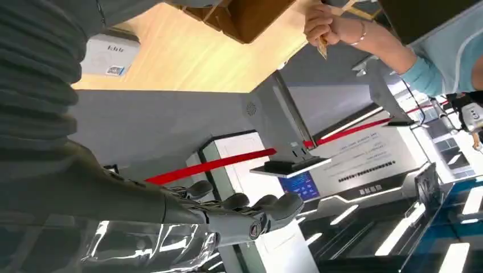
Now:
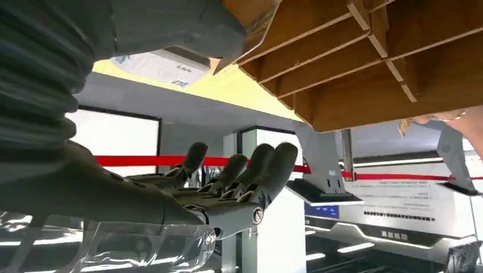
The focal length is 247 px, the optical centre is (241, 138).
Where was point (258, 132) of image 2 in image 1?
[217, 142]
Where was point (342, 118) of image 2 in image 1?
[262, 21]
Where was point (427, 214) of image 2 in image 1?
[387, 159]
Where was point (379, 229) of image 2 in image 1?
[357, 190]
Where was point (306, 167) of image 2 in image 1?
[270, 150]
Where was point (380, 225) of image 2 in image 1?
[356, 186]
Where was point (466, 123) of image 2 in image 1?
[371, 41]
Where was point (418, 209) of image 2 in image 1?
[379, 158]
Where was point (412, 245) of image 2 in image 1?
[387, 192]
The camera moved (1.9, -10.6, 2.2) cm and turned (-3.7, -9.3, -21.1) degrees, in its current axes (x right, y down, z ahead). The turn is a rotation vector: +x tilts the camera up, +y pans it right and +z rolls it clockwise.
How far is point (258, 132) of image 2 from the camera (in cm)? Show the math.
Match in image 1: (217, 142)
Lens distortion: small
Without the rotation = (217, 142) rotated by (3.7, 9.3, 21.1) degrees = (259, 125)
Shift in y = 125 - 132 = -7 px, too small to triangulate
Estimated depth: about 380.2 cm
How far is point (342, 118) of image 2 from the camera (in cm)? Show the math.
Match in image 1: (262, 21)
Lens distortion: small
Without the rotation = (262, 21) rotated by (3.7, 9.3, 21.1) degrees = (351, 20)
Shift in y = 20 - 118 = -98 px
Pixels from centre = 20 - 138 = -118 px
Depth = (focal length * move down - pixels from centre * move ahead) / shift = (247 * (-10.6) - (-118) * 2.2) / (-98) = (-2618.2 - (-259.6)) / (-98) = -2358.6 / (-98) = 24.1 cm
